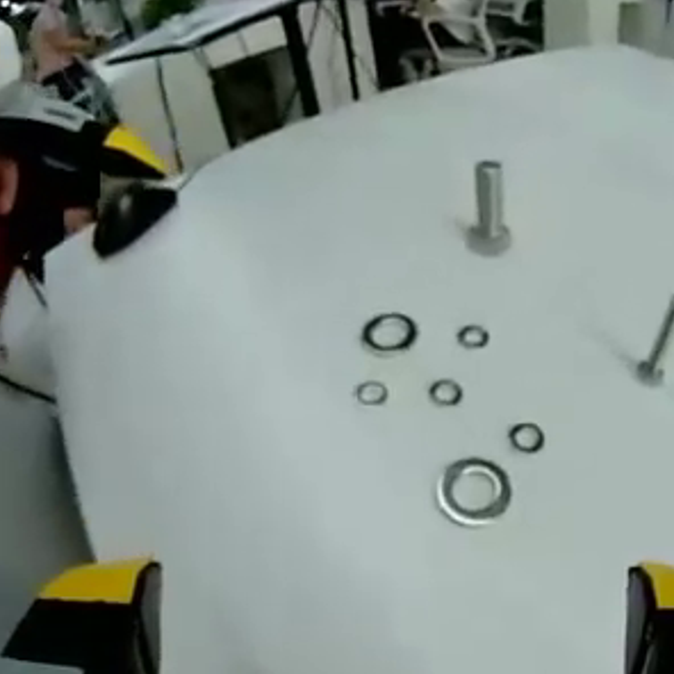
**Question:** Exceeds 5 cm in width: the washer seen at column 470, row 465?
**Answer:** No

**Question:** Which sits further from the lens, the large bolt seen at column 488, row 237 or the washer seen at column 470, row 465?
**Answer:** The large bolt

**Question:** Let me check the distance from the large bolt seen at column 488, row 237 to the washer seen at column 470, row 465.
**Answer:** 7.0 in

